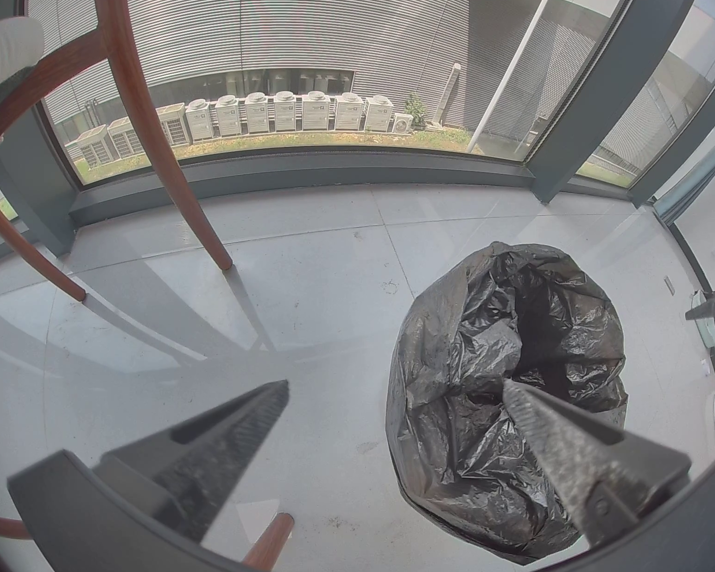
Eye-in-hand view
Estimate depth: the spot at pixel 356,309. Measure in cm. Approximately 41.5 centimetres.
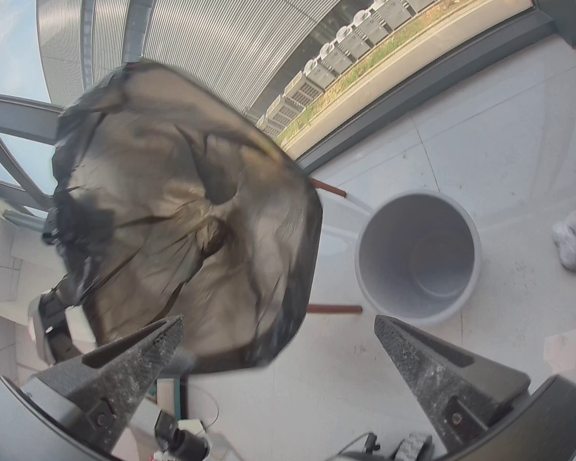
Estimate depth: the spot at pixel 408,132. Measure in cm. Approximately 56.7 centimetres.
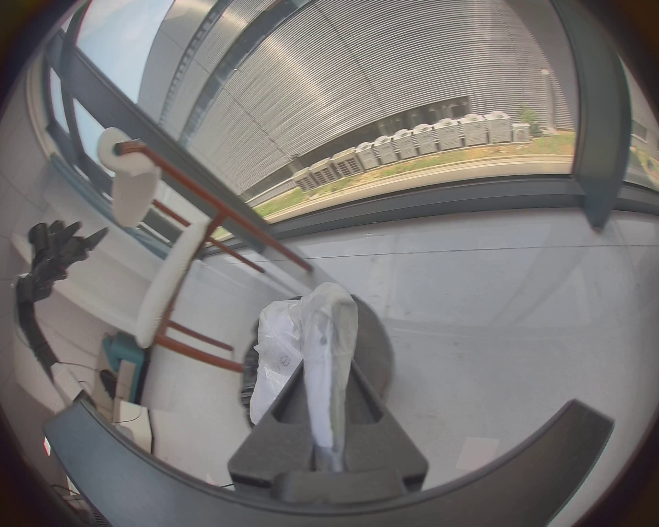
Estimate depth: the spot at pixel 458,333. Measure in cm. Approximately 33.2 centimetres.
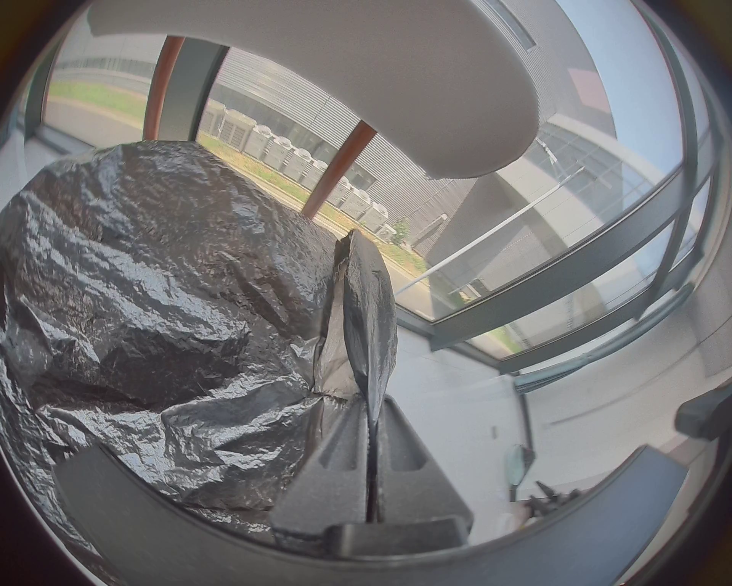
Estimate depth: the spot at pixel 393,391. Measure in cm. Approximately 84.3 centimetres.
